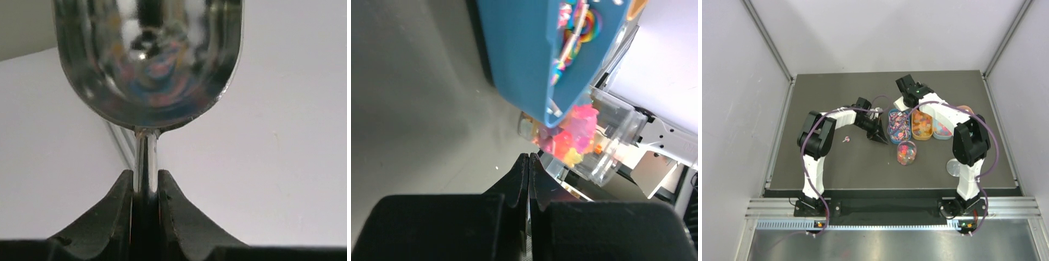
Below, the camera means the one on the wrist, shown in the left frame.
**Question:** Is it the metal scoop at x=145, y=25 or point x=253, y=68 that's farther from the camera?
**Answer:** That would be point x=253, y=68.

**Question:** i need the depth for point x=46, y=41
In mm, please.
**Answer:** Maybe 487 mm.

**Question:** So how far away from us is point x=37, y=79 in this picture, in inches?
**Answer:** About 22 in from the camera.

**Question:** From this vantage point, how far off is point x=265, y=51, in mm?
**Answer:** 405 mm or so.

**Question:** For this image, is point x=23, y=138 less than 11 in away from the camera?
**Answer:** No

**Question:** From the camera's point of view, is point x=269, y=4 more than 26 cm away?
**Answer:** Yes

